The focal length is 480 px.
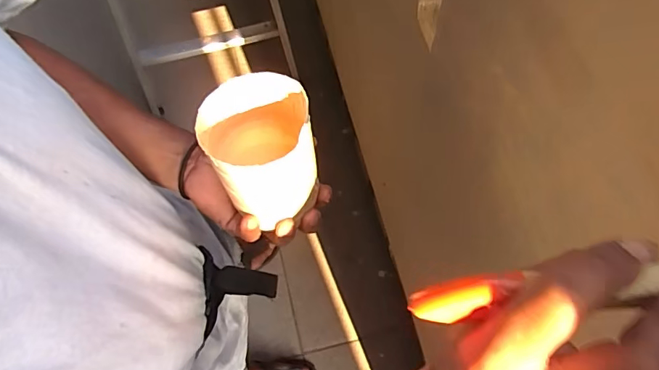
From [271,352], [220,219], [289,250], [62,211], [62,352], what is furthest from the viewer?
[289,250]

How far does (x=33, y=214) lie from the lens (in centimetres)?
26.5

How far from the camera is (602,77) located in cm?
107.3

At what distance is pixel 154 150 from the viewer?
1.530 ft

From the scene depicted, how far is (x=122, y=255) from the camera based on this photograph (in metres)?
0.341

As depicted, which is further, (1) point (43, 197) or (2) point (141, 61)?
(2) point (141, 61)

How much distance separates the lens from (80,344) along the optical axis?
26.9 centimetres

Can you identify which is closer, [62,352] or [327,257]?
[62,352]

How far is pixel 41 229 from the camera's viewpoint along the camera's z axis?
10.60 inches

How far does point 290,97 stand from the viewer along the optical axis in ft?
1.287

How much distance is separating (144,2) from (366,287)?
131.6 cm

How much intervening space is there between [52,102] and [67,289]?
0.118 metres

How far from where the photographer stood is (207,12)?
181.2cm

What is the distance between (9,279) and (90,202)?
87 mm

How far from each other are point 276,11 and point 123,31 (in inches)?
17.84

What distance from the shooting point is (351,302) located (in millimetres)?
1429

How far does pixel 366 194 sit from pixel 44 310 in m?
1.329

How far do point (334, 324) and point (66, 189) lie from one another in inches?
46.83

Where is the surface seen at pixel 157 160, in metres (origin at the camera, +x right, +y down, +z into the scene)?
(-0.167, -0.024, 0.468)

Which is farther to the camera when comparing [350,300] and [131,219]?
[350,300]

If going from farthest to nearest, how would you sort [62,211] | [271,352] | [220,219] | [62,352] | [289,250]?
[289,250] → [271,352] → [220,219] → [62,211] → [62,352]

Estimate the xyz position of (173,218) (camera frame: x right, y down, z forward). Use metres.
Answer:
(-0.146, 0.032, 0.449)

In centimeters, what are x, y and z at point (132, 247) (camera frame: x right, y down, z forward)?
(-14.7, 4.6, 35.9)
